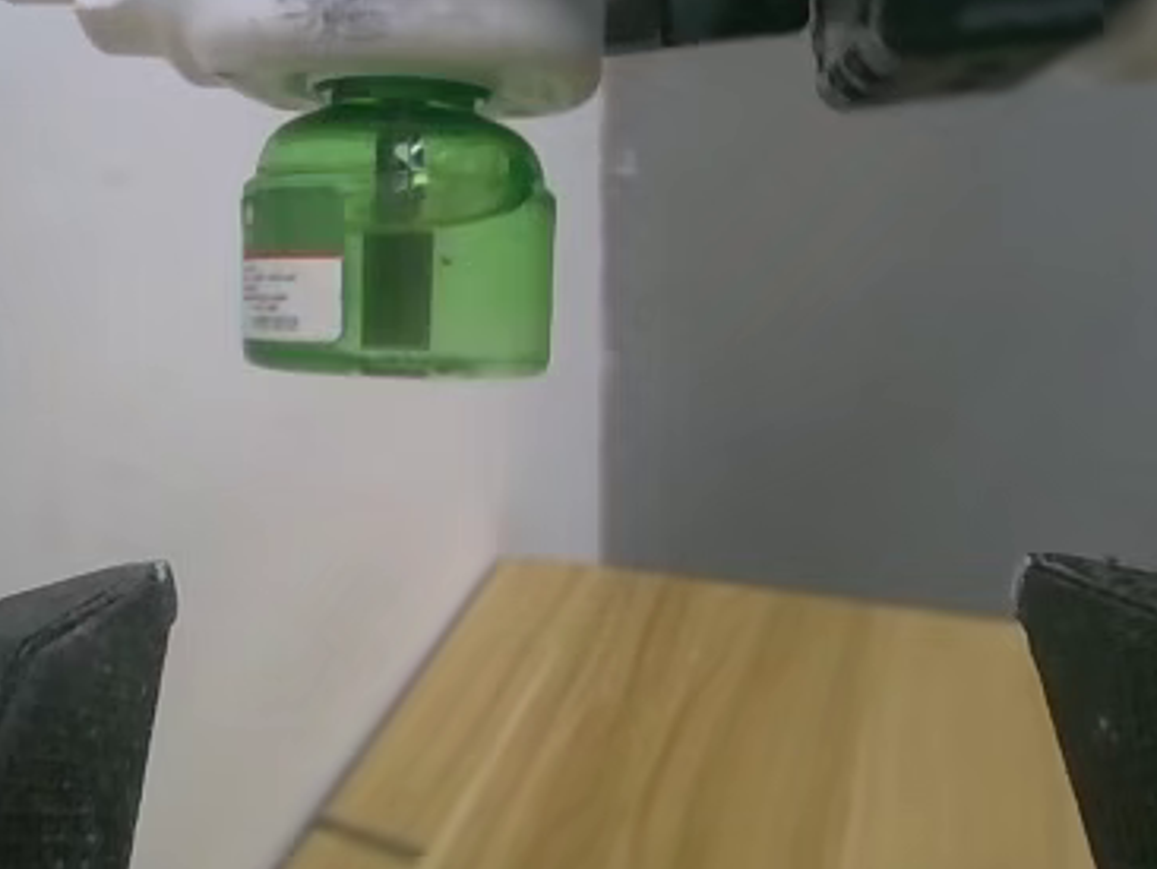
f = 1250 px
Input: The green liquid bottle: how wide?
Output: ~3.7 centimeters
